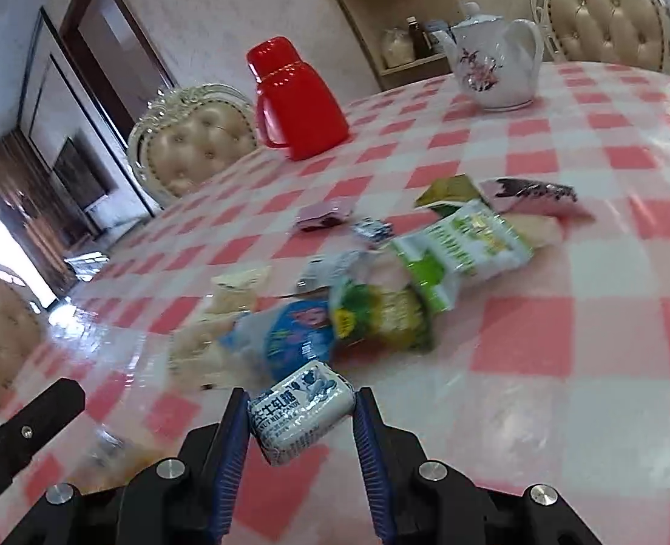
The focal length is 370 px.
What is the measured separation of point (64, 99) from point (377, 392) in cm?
350.8

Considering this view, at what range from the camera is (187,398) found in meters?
0.248

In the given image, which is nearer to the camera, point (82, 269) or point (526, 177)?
point (526, 177)

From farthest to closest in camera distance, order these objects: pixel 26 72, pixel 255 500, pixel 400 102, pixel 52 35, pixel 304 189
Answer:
pixel 26 72 → pixel 52 35 → pixel 400 102 → pixel 304 189 → pixel 255 500

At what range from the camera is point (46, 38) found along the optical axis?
6.054 feet

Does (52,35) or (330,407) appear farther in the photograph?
(52,35)

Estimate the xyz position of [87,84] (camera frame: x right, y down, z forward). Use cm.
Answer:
(-173.3, -141.9, 201.5)

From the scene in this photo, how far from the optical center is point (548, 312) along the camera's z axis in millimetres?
183

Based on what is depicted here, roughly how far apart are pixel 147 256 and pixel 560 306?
636 mm

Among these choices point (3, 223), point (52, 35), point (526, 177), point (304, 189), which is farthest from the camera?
point (3, 223)

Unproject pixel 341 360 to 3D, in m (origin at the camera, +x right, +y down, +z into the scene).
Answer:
(0.005, 0.053, 0.221)

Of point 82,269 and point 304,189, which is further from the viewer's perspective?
point 82,269

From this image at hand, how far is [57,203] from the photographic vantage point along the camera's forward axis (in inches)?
159.95

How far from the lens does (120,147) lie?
93.34 inches

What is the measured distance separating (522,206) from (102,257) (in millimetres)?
3307

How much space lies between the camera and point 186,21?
1320 mm

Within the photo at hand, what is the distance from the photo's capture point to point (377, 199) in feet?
1.284

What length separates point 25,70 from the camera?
2.304 meters

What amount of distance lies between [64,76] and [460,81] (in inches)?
121.19

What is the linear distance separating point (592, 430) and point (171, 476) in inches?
6.25

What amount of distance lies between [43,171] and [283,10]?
4.746 m

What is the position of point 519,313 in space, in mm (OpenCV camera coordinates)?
(105, 21, 193)

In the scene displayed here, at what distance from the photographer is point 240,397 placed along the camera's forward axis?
0.109m
